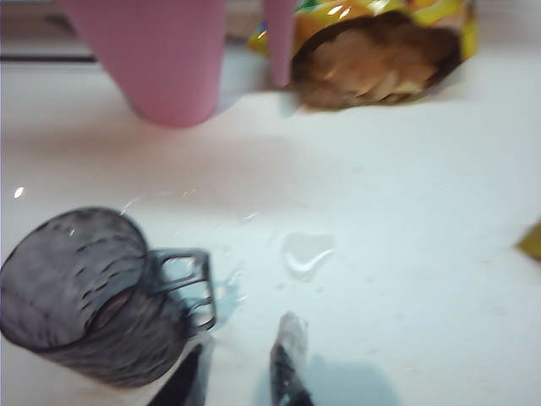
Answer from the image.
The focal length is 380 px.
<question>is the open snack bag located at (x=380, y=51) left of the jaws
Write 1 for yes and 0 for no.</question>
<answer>0</answer>
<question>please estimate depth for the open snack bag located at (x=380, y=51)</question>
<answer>0.377m.</answer>
